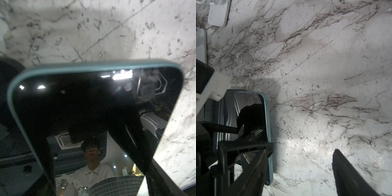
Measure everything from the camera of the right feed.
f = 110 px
Work out how far left or right the pale blue case at (255, 108) is from the claw. (Unit: centimetres)
Answer: 6.5 cm left
How far in front of the tool tip does the pale blue case at (255, 108) sit along the gripper's axis, ignoring sideways offset (centimetres)?
Answer: 8.1 cm
